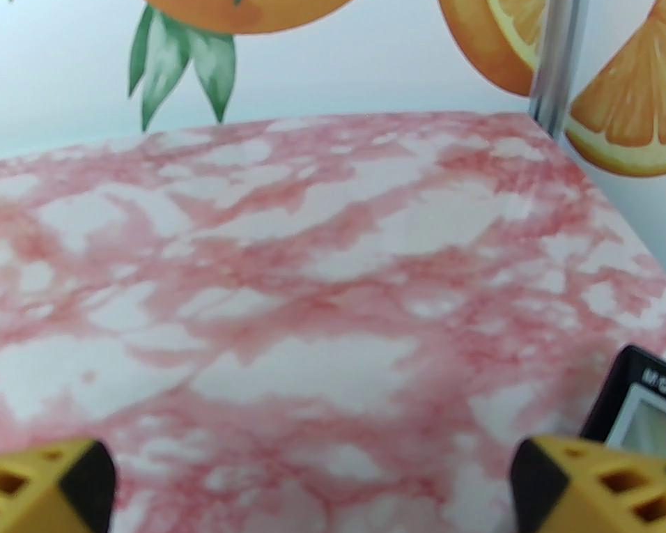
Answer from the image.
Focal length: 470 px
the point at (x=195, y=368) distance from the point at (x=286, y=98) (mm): 295
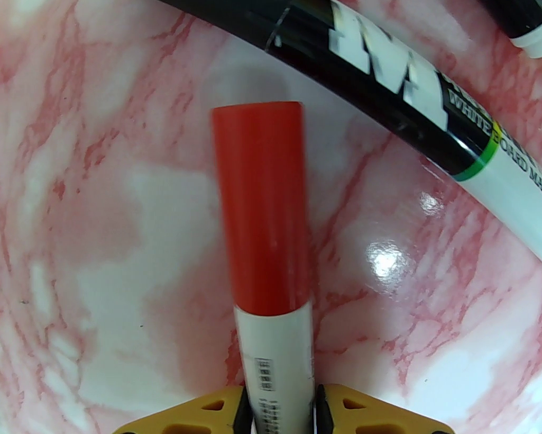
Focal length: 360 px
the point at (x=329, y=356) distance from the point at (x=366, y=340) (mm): 10
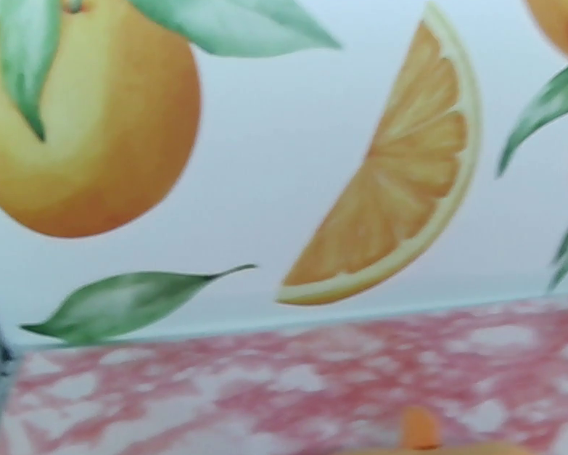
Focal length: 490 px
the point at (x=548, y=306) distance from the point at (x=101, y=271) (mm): 555
